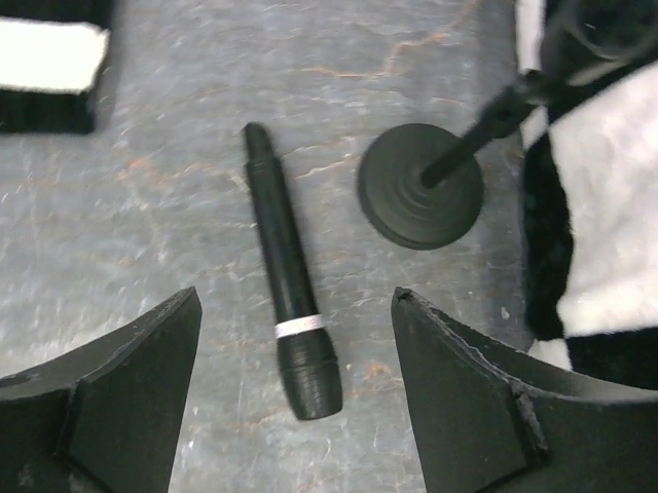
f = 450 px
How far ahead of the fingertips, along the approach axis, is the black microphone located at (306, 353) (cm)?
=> 5.8 cm
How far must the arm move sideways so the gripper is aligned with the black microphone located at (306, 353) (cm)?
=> Right by 0.6 cm
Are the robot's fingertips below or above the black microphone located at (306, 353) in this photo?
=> Above
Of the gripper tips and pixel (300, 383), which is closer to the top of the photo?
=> The gripper tips
